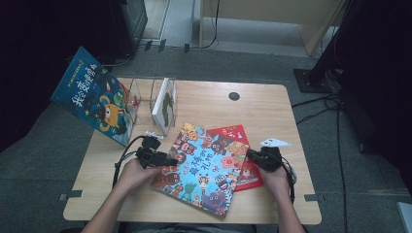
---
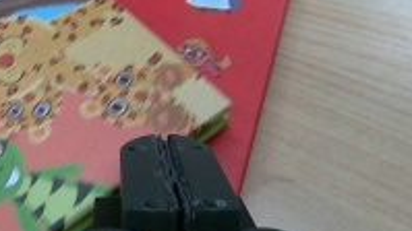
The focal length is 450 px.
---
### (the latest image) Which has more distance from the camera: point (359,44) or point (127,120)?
point (359,44)

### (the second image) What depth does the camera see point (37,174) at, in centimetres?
10.7

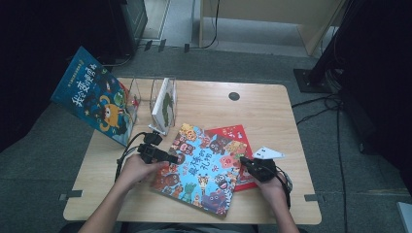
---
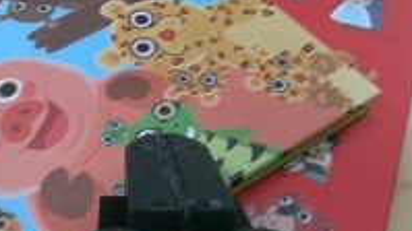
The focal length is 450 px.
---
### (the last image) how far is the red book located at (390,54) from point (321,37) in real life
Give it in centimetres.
2.2

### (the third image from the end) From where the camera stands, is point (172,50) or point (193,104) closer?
point (193,104)

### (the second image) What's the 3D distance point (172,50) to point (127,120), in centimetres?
3.5

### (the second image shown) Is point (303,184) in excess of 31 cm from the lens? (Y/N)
N

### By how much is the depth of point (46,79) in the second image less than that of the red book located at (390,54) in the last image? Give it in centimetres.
4.1

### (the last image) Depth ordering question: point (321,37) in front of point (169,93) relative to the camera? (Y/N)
N

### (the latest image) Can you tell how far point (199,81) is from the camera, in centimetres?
13.8

